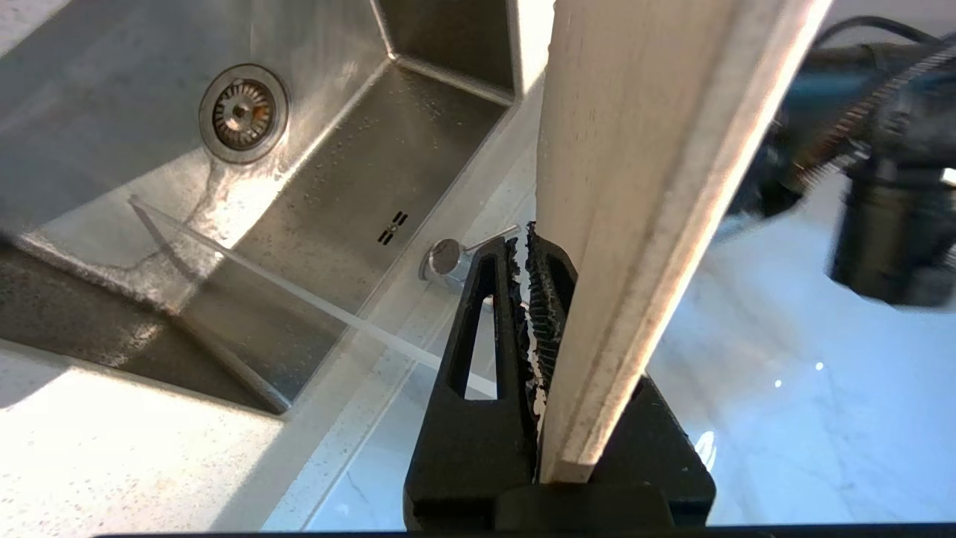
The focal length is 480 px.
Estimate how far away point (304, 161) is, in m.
0.653
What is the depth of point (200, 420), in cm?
39.7
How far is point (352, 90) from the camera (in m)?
0.676
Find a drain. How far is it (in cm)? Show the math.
Pixel: (243, 107)
Opposite edges: (243, 64), (243, 162)
Size in the image = 162 − 64 = 98 px
Real size ≈ 11.3 cm
Depth = focal length × real size / size in the image = 480 × 11.3 / 98 = 55.3 cm
